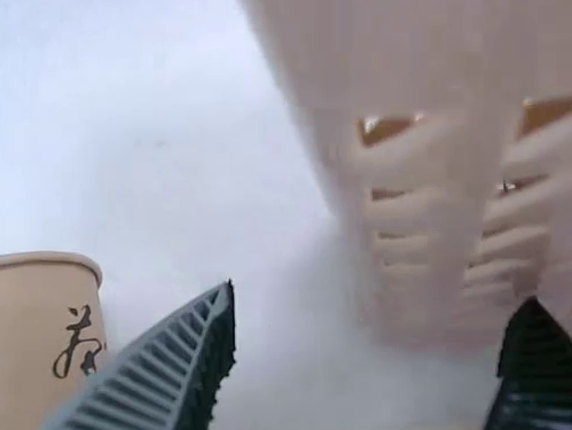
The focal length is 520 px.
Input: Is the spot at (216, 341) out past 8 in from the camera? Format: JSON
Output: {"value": false}
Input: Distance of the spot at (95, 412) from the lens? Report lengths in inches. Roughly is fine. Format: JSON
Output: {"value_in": 3}
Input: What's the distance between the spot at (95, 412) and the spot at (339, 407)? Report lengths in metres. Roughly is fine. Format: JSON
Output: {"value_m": 0.10}
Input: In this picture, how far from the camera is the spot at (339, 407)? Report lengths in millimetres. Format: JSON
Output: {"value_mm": 170}
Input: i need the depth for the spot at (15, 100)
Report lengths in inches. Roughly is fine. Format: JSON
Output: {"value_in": 10}
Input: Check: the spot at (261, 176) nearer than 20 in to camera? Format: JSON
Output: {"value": true}
